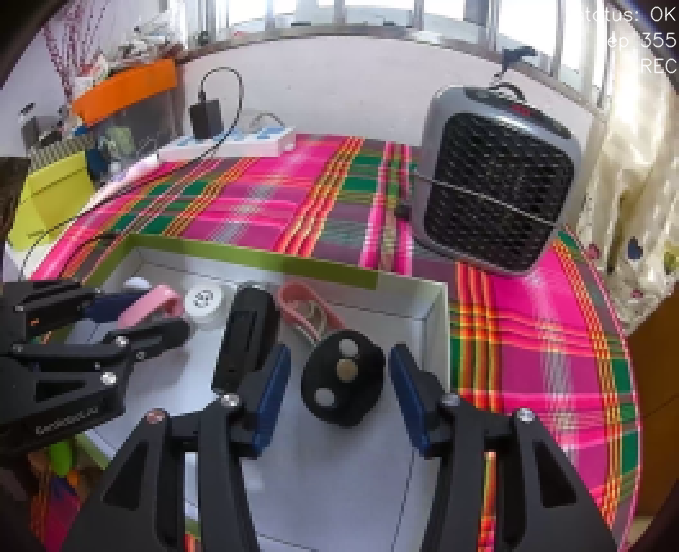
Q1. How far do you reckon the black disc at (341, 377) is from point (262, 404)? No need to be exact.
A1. 4 cm.

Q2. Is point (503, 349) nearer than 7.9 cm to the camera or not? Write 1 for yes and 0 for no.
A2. 0

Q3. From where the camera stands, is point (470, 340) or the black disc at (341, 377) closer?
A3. The black disc at (341, 377).

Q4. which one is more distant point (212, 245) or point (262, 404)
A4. Point (212, 245).

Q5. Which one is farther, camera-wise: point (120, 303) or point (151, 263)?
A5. Point (151, 263).

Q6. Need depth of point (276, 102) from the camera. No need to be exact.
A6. 42 cm.

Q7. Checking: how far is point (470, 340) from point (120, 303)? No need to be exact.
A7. 23 cm.

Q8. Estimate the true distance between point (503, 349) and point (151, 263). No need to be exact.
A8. 28 cm.

